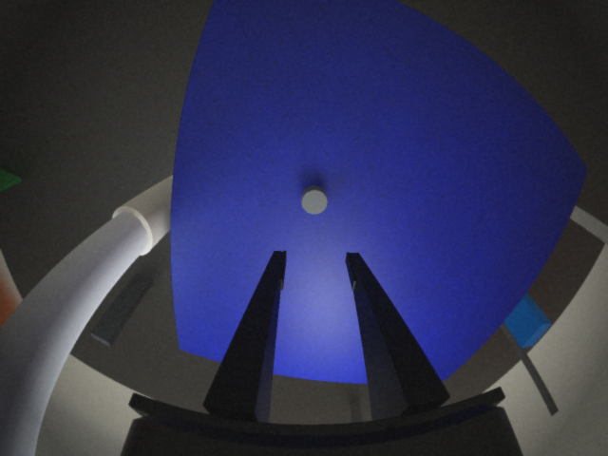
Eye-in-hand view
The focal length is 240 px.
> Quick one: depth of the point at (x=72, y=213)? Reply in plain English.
The point at (x=72, y=213) sits 51.1 in from the camera.
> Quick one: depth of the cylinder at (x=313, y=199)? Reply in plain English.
The cylinder at (x=313, y=199) sits 11.6 in from the camera.
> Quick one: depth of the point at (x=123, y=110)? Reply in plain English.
The point at (x=123, y=110) sits 39.7 in from the camera.
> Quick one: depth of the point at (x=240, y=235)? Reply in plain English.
The point at (x=240, y=235) sits 13.4 in from the camera.
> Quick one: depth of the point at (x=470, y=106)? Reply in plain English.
The point at (x=470, y=106) sits 9.8 in from the camera.
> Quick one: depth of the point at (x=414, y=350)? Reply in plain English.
The point at (x=414, y=350) sits 2.9 in from the camera.
